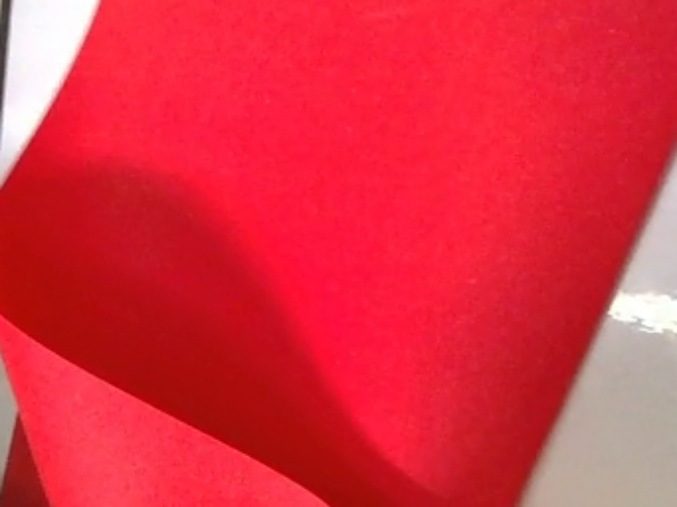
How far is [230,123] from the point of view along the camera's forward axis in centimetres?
10.9

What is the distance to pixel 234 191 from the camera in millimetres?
108

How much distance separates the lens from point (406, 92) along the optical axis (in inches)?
3.67

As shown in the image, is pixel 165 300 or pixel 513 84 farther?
pixel 165 300

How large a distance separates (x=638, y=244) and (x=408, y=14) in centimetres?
3.7

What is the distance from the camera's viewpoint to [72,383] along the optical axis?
0.110 metres

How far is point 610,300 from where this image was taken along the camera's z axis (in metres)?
0.083

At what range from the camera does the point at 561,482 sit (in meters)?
0.086

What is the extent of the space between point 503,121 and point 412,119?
0.011m

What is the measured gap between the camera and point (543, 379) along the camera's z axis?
0.279 ft

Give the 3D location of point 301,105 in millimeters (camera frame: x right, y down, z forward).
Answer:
(-5, -18, 102)

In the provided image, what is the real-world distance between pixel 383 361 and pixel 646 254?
3.2 centimetres

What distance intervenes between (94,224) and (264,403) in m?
0.042

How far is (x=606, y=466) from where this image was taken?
0.083m

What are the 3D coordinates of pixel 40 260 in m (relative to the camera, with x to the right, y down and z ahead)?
(-0.048, 0.001, 0.127)

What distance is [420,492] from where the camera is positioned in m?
0.091

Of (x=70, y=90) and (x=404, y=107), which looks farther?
(x=70, y=90)

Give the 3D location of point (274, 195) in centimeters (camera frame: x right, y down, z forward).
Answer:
(-0.8, -0.7, 10.4)

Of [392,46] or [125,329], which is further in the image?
[125,329]

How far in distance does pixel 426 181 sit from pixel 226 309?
3.5cm
